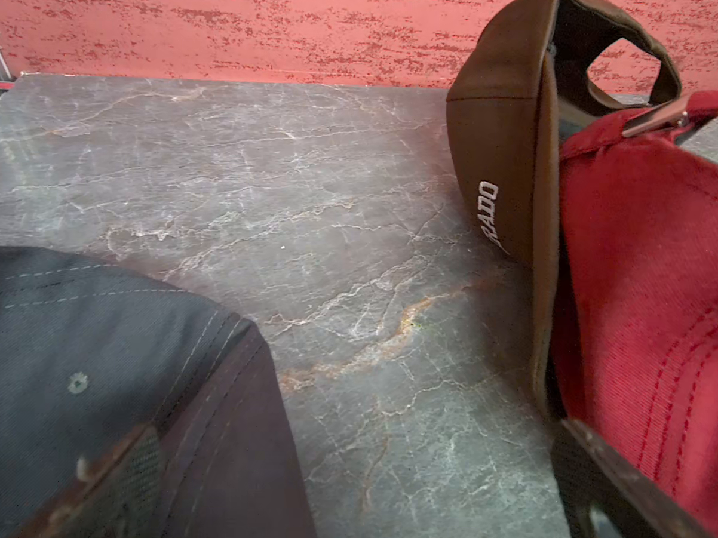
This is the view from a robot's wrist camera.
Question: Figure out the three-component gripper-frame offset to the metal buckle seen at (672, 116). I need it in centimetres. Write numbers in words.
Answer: Eleven centimetres to the right; five centimetres up; seven centimetres forward.

